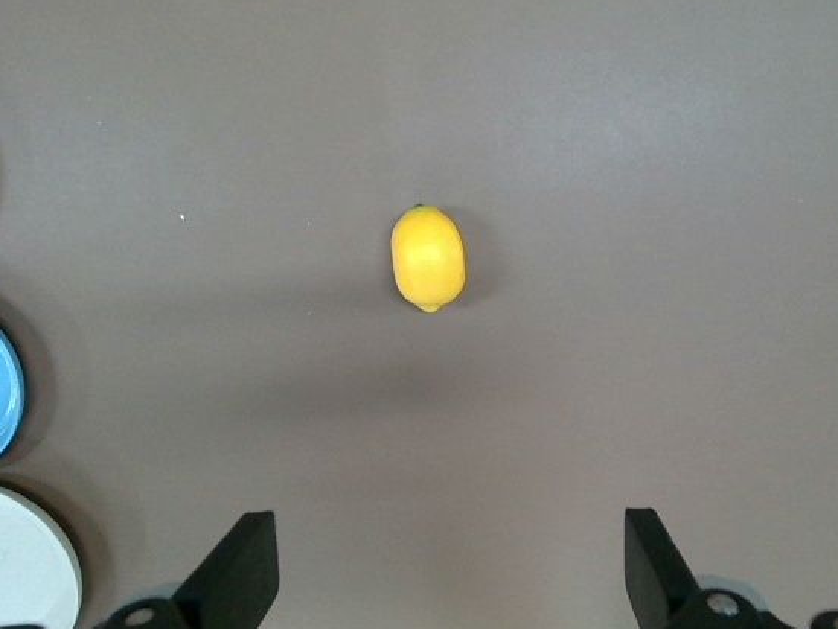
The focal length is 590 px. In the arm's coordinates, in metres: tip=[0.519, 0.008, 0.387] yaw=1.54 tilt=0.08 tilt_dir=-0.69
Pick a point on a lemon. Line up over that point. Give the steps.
Lemon: at (427, 242)
Spot straight below the gripper: (494, 295)
Error right in the picture ~ -0.052 m
Error up in the picture ~ 0.053 m
Picture right, in the arm's axes = (cos(yaw), sin(yaw)) = (cos(1.54), sin(1.54)) = (0.031, 1.000)
Picture up, in the arm's axes = (-sin(yaw), cos(yaw)) = (-1.000, 0.031)
Move = error right * picture right + error up * picture up = -0.052 * (0.031, 1.000) + 0.053 * (-1.000, 0.031) = (-0.055, -0.050) m
Goal = tip + move = (0.519, 0.008) + (-0.055, -0.050) = (0.464, -0.042) m
Length of the move = sqrt((-0.055)**2 + (-0.050)**2) = 0.074 m
Lined up already (within 0.02 m)? 0.074 >= 0.02, so no
